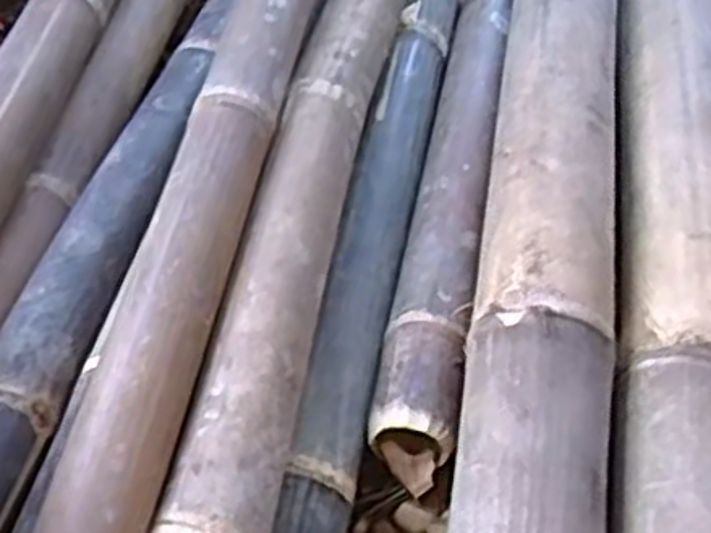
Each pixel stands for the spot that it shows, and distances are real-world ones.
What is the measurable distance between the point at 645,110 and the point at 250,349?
0.357 m

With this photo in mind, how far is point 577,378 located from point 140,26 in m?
0.469

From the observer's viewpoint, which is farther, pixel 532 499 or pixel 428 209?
pixel 428 209

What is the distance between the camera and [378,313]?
0.653 m

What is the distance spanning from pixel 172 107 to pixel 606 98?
12.38 inches

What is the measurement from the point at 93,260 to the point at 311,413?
0.180 metres

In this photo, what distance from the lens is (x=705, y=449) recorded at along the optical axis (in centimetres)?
53.7

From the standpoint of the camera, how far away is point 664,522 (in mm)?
518

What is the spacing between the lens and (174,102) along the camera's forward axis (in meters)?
0.743

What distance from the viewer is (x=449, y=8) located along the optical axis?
0.867 m

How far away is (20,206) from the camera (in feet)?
2.246

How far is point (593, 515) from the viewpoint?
0.517 metres

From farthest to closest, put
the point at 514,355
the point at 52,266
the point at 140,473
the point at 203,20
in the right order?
the point at 203,20 > the point at 52,266 > the point at 514,355 > the point at 140,473

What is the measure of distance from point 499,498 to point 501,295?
0.131 meters

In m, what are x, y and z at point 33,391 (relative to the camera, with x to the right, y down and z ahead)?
(-0.193, 0.075, 0.578)

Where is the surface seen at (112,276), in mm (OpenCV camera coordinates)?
(-160, 6, 642)

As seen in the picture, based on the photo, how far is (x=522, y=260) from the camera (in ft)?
1.981

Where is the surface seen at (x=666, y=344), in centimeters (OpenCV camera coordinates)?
(18.0, 4.5, 59.4)

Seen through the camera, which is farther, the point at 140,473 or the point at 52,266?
the point at 52,266

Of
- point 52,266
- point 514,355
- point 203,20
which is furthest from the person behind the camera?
point 203,20

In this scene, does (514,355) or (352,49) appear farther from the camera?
(352,49)

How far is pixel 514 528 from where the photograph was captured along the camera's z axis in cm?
49.8

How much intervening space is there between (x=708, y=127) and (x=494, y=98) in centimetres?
15.3
